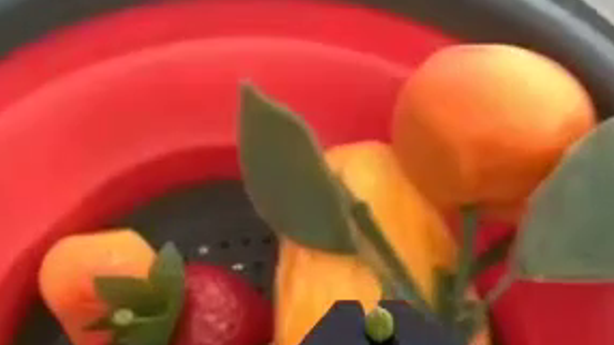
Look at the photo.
What is the distance between the camera and the red strawberry @ (224, 331)? In millimetres, please. Reply in plain English.
171 mm or so.

How far should the jaws open to grab the orange fruit @ (490, 108)? In millimetres, please. Reply in plain English.
Somewhere near 34 mm.

What's the distance from my viewpoint to the red bowl @ (86, 127)? In millimetres, please. Reply in plain English.
Approximately 182 mm.

